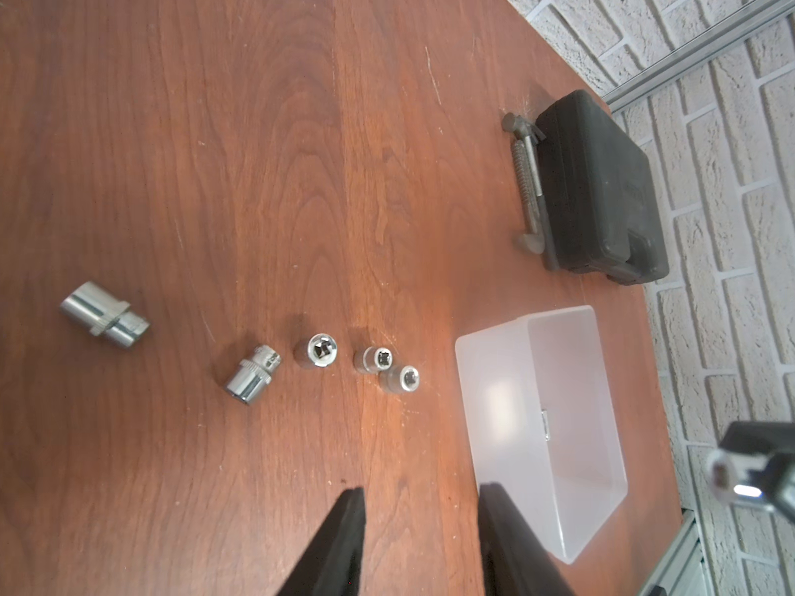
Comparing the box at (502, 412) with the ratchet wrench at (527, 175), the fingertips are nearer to the box.
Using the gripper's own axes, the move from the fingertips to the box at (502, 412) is 5.3 cm to the right, 7.7 cm down and 11.1 cm forward.
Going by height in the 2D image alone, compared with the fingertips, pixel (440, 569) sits lower.
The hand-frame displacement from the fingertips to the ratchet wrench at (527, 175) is 11.7 cm to the right, 4.1 cm up and 33.9 cm forward.
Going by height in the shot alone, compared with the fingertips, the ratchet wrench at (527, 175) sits higher.
